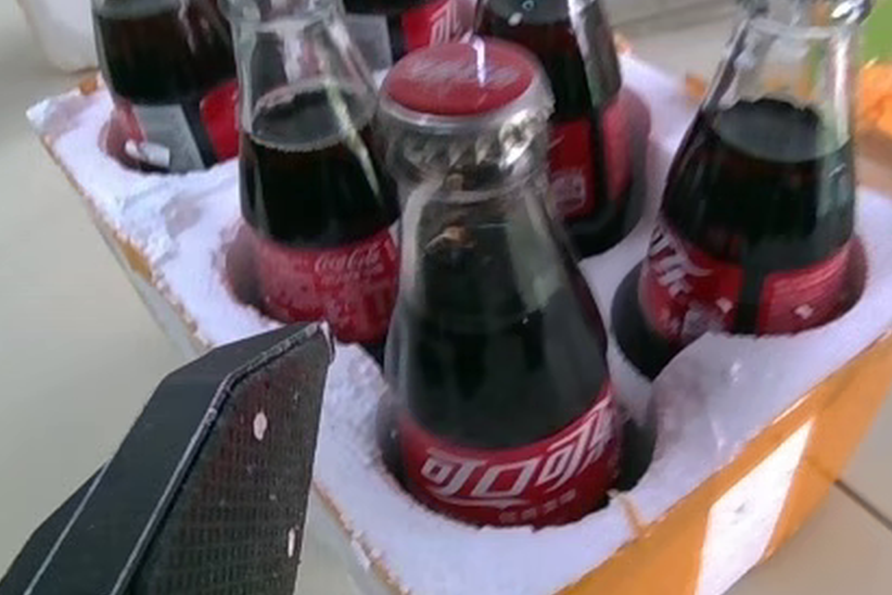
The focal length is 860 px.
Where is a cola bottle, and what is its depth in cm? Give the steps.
Pixel: (504, 433)
Opposite edges: (491, 41), (509, 523)
Size in the image = √((509 − 491)² + (523 − 41)²) = 482 px
True size ≈ 9.6 cm
Depth = focal length × true size / size in the image = 860 × 9.6 / 482 = 17.1 cm
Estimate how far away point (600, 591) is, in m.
0.173
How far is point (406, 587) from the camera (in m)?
0.162
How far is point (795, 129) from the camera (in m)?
0.189
